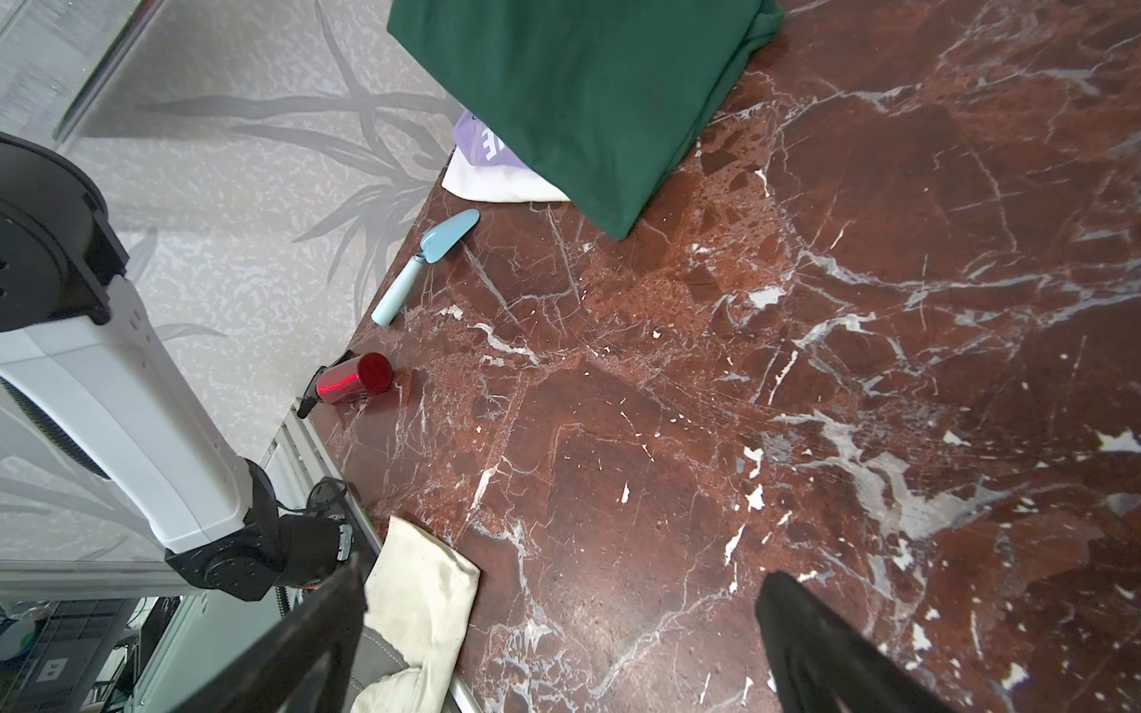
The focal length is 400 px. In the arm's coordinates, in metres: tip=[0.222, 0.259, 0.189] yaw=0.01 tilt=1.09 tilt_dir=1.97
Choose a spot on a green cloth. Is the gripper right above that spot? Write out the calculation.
Green cloth: pixel (596, 82)
Where the gripper would land: (740, 587)
Gap right in the image ≈ -0.017 m
Gap up in the image ≈ 0.343 m
Image right, in the arm's axes = (cos(yaw), sin(yaw)) = (cos(0.01), sin(0.01)) = (1.000, 0.010)
Image up, in the arm's axes = (-sin(yaw), cos(yaw)) = (-0.010, 1.000)
Move = gap right * image right + gap up * image up = -0.017 * (1.000, 0.010) + 0.343 * (-0.010, 1.000) = (-0.020, 0.343) m
Target = tip + move = (0.222, 0.259) + (-0.020, 0.343) = (0.202, 0.602) m
Distance to move = sqrt((-0.020)^2 + 0.343^2) = 0.344 m
Lined up (within 0.02 m)? 0.344 >= 0.02, so no
